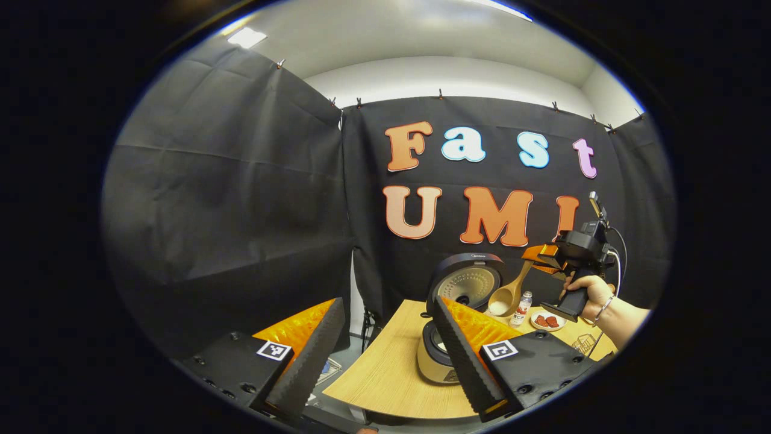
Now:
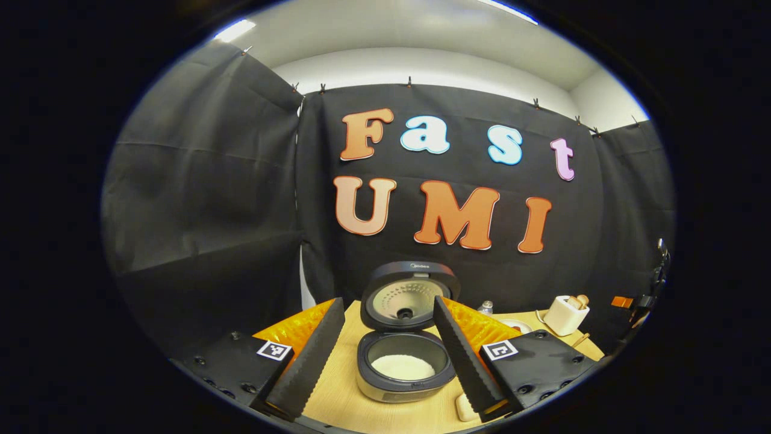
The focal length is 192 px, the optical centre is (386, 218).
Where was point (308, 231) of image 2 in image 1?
[359, 237]
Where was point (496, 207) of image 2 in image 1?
[530, 207]
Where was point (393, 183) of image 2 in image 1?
[438, 190]
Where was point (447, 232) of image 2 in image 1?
[489, 232]
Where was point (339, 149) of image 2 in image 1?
[385, 161]
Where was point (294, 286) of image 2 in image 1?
[346, 290]
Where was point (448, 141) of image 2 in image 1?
[484, 150]
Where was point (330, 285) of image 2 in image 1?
[379, 287]
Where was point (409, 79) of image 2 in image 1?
[440, 92]
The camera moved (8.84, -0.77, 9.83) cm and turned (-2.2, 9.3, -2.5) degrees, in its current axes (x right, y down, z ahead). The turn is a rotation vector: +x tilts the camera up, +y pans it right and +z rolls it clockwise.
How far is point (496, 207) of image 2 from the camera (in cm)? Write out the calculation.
Same point in image 1: (530, 207)
Lens distortion: too large to triangulate
Depth by eye ~ 76.8 cm
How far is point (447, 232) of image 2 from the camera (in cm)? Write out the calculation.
Same point in image 1: (489, 232)
Lens distortion: too large to triangulate
Depth by eye ~ 81.8 cm
